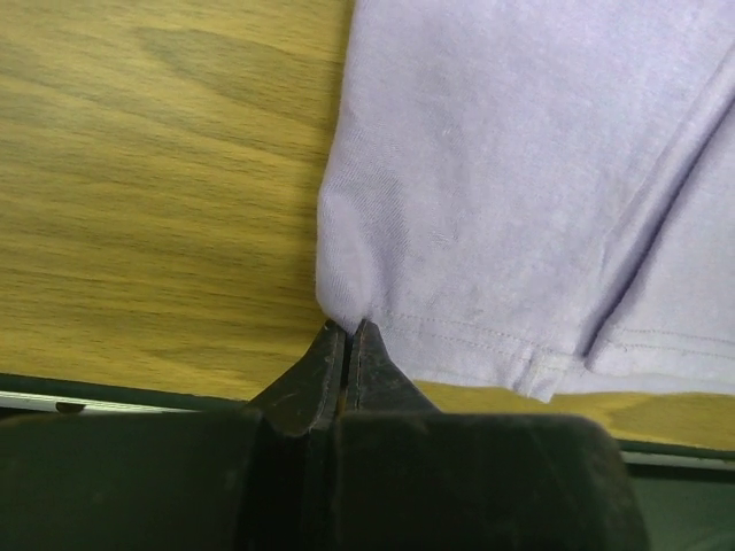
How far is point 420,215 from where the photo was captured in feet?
0.442

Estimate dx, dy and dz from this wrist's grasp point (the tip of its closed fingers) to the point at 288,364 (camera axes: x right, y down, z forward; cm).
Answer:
(-2.3, 1.3, 0.8)

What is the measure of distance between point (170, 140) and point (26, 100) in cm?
3.2

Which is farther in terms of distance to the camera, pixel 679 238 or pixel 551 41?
pixel 679 238

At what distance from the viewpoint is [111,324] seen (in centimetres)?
13.9

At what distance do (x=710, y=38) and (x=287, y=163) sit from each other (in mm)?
120

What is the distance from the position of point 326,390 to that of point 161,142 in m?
0.078

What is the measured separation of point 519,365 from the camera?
0.166m

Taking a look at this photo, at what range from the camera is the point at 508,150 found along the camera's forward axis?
130 millimetres

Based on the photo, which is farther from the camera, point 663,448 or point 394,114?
point 663,448

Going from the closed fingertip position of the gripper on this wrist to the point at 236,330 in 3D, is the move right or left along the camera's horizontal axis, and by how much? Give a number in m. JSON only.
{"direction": "left", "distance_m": 0.038}

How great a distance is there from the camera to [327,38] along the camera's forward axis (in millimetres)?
108

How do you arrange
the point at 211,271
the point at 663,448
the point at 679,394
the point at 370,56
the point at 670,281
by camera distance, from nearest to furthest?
the point at 370,56, the point at 211,271, the point at 670,281, the point at 679,394, the point at 663,448

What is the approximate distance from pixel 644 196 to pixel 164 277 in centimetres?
15.2

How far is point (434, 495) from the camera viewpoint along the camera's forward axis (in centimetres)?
3.0

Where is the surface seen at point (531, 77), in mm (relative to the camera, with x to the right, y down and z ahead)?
(44, -56, 121)

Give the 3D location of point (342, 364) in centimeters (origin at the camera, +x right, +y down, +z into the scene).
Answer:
(-0.7, 1.9, 10.6)

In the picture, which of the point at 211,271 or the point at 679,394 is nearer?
the point at 211,271

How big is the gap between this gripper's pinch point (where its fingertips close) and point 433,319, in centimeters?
2.7

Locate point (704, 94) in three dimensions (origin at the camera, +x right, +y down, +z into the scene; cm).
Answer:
(9.7, -5.4, 12.9)

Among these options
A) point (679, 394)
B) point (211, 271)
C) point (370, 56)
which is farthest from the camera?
point (679, 394)

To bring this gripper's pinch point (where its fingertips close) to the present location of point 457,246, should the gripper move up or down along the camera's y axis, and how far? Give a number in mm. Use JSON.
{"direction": "up", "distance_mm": 27}

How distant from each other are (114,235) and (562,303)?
0.145 m

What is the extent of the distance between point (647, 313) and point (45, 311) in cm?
20.1

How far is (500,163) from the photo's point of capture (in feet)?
0.431

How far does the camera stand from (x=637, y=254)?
15.4 centimetres

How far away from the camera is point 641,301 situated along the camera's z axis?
0.522 ft
